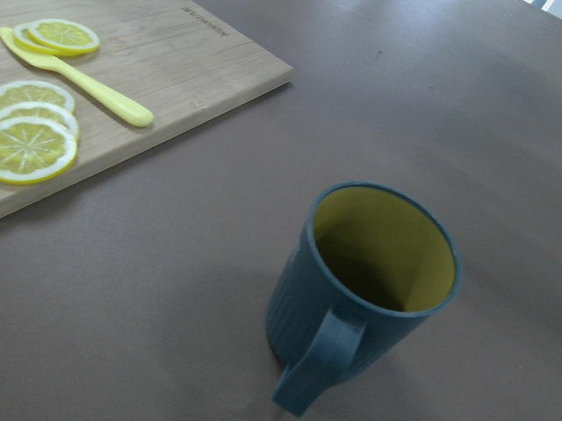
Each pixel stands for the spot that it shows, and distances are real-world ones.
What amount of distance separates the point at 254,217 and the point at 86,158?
12.6 cm

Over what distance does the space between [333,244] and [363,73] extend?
0.344 m

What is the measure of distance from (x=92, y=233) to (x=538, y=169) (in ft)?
1.601

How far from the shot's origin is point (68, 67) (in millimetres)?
334

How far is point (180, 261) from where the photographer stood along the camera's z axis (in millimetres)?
271

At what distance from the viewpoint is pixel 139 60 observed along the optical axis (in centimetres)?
38.4

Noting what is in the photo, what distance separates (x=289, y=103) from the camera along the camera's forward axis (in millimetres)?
435

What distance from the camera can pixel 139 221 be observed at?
28.3 centimetres

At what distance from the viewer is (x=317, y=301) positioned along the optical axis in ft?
0.625

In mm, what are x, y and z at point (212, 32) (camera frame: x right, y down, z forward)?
(-78, -203, 458)

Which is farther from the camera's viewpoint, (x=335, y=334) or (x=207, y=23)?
(x=207, y=23)

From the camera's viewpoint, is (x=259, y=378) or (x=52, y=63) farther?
(x=52, y=63)

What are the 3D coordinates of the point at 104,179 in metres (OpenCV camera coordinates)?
(-0.129, -0.025, 0.299)

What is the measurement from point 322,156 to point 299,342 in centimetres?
21.4

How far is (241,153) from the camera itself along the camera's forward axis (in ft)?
1.177

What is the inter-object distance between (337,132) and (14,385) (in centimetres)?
33.7

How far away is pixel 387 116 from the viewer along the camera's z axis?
47.3 cm

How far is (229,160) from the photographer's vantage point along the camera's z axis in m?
0.350

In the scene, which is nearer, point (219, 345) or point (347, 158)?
point (219, 345)

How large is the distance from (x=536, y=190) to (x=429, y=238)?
0.308m

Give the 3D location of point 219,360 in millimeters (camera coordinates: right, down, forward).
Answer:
(-36, 85, 235)

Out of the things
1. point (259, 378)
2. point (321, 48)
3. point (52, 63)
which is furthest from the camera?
point (321, 48)

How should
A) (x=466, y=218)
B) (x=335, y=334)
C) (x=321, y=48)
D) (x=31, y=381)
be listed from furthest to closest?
(x=321, y=48) → (x=466, y=218) → (x=31, y=381) → (x=335, y=334)
